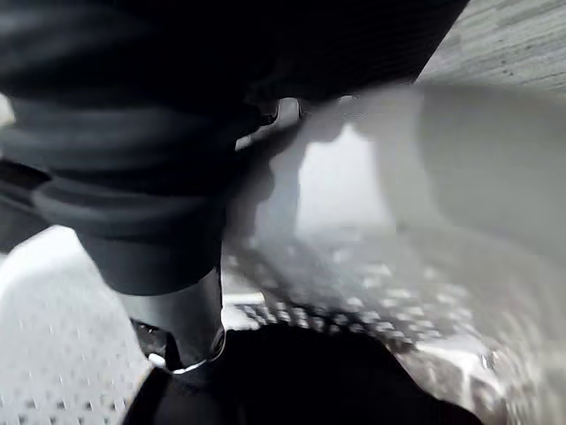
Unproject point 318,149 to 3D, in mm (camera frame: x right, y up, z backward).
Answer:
(12, 20, -73)

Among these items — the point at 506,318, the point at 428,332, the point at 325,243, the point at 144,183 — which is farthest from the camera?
the point at 428,332

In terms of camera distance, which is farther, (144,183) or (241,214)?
(241,214)

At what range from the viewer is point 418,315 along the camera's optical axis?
0.301 ft

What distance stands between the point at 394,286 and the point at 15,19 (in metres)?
0.104

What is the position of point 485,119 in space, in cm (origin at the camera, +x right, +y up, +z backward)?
(6.2, 3.0, -7.9)

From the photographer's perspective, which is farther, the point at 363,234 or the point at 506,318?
the point at 506,318

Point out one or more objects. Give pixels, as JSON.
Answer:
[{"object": "black cloth", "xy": [318, 380]}]

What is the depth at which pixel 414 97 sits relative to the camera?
0.082 meters

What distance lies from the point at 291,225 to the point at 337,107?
3.1cm

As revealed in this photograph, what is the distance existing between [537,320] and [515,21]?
918mm

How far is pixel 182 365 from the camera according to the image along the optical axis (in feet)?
0.263

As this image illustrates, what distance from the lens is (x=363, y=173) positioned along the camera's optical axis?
0.085m

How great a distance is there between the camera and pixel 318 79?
0.271 feet

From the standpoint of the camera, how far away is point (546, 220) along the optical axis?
7.7 cm

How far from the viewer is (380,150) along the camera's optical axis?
0.084 m

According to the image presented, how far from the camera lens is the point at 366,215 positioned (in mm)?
68

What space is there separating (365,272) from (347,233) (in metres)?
0.019
